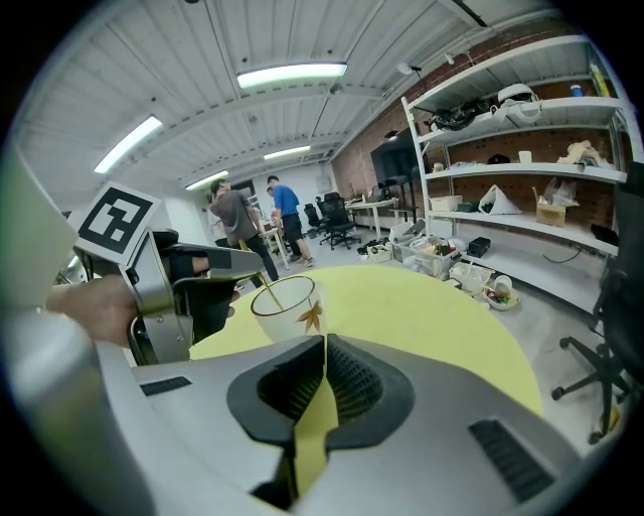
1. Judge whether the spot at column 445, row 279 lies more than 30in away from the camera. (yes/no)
yes
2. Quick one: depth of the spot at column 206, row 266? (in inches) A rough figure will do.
about 5in
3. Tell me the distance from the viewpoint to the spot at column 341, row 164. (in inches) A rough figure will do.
about 206in
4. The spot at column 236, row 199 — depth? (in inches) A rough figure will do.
about 67in
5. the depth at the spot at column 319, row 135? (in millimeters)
about 4023mm
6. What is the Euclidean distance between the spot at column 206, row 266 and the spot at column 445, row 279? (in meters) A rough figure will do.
about 1.83m
